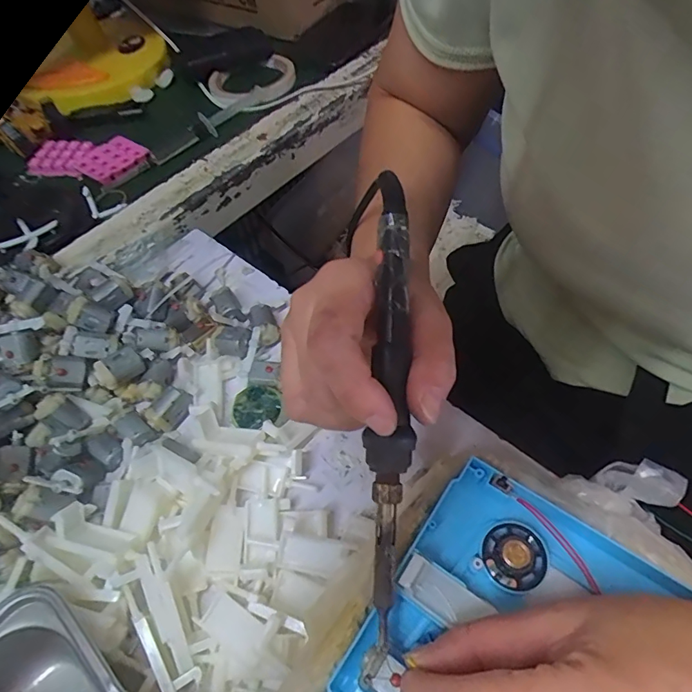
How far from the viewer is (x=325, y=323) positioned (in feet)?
0.61

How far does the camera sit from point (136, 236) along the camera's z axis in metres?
0.39

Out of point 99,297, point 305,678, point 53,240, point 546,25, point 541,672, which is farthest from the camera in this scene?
point 53,240

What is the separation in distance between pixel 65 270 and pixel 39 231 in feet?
0.16

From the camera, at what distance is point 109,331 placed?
0.32 m

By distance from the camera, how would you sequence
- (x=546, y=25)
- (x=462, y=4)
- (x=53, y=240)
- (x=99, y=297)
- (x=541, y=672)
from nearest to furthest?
(x=541, y=672) < (x=546, y=25) < (x=462, y=4) < (x=99, y=297) < (x=53, y=240)

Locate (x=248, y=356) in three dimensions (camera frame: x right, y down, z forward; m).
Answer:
(-0.066, 0.007, 0.315)

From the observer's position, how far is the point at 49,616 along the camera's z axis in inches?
8.32

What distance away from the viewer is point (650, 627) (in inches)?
5.68

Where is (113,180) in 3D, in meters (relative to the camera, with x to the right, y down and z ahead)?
(-0.222, -0.158, 0.445)

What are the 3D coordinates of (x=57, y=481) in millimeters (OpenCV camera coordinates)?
(-162, 76, 263)

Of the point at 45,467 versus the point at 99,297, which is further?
the point at 99,297

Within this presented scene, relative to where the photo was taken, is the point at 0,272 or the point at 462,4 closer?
the point at 462,4

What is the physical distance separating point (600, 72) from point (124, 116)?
49.6 cm

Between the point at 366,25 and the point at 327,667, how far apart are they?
0.72 m

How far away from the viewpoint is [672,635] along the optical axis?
0.470 feet

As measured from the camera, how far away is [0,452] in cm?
27.0

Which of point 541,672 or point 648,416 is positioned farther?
point 648,416

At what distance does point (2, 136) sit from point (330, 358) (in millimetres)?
475

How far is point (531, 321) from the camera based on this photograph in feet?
1.25

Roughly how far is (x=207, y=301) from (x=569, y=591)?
28.9cm

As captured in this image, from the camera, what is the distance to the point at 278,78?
53.1cm

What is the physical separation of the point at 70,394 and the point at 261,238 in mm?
564
